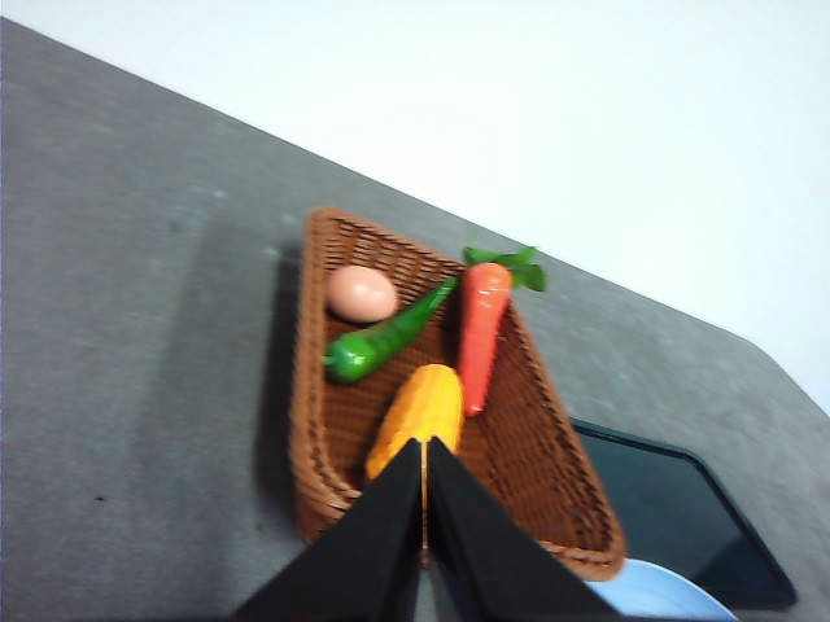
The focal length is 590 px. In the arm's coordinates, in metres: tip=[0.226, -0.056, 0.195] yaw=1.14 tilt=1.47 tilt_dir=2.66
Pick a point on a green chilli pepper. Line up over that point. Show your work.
Green chilli pepper: pixel (379, 340)
Going straight down, the gripper lands: below the picture
Error right in the picture ≈ 0.026 m
Error up in the picture ≈ 0.261 m
Picture right, in the arm's axes = (cos(yaw), sin(yaw)) = (cos(1.14), sin(1.14)) = (0.418, 0.909)
Picture up, in the arm's axes = (-sin(yaw), cos(yaw)) = (-0.909, 0.418)
Move = error right × picture right + error up × picture up = 0.026 × (0.418, 0.909) + 0.261 × (-0.909, 0.418) = (-0.226, 0.133) m
Target = tip + move = (0.226, -0.056) + (-0.226, 0.133) = (0.000, 0.077) m
Distance to move = √((-0.226)² + 0.133²) = 0.262 m
Lined up before the move (within 0.02 m)? 0.262 ≥ 0.02, so no
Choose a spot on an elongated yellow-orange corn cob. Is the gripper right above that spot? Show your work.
Elongated yellow-orange corn cob: pixel (418, 420)
Going straight down, the gripper lands: below the picture
Error right in the picture ≈ 0.054 m
Error up in the picture ≈ 0.177 m
Picture right, in the arm's axes = (cos(yaw), sin(yaw)) = (cos(1.14), sin(1.14)) = (0.418, 0.909)
Picture up, in the arm's axes = (-sin(yaw), cos(yaw)) = (-0.909, 0.418)
Move = error right × picture right + error up × picture up = 0.054 × (0.418, 0.909) + 0.177 × (-0.909, 0.418) = (-0.138, 0.123) m
Target = tip + move = (0.226, -0.056) + (-0.138, 0.123) = (0.088, 0.067) m
Distance to move = √((-0.138)² + 0.123²) = 0.185 m
Lined up (within 0.02 m)? 0.185 ≥ 0.02, so no
